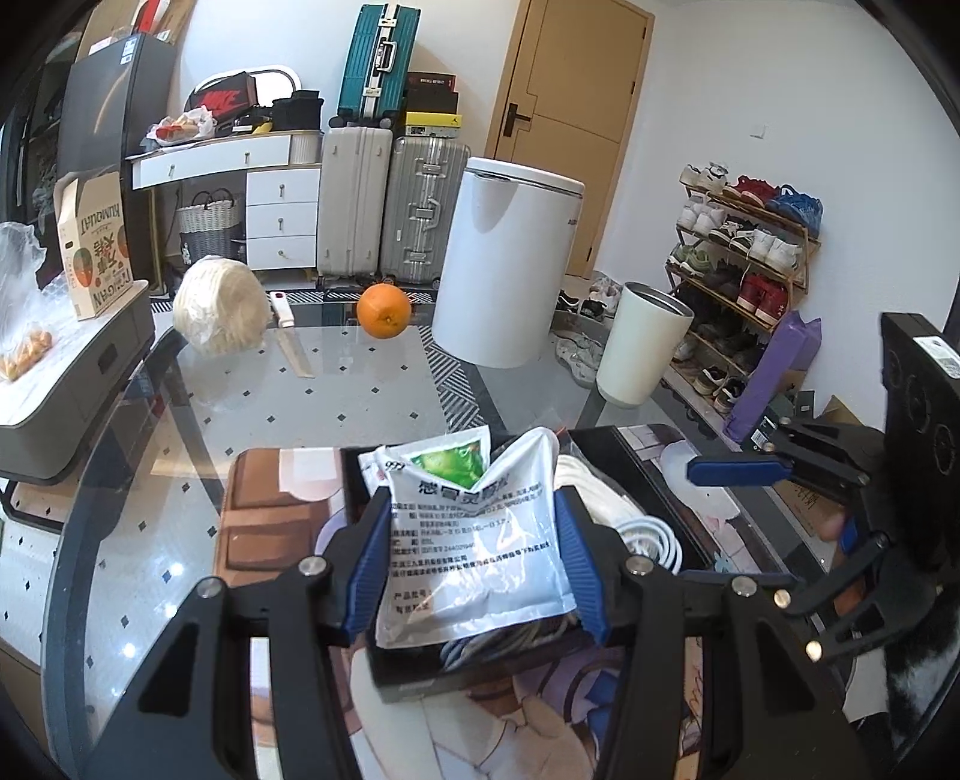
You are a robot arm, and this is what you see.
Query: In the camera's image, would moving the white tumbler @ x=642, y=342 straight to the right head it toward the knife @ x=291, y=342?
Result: No.
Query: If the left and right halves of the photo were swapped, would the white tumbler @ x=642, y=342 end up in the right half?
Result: No.
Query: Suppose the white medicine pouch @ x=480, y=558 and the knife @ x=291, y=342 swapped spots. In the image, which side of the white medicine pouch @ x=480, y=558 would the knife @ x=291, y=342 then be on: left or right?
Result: Right.
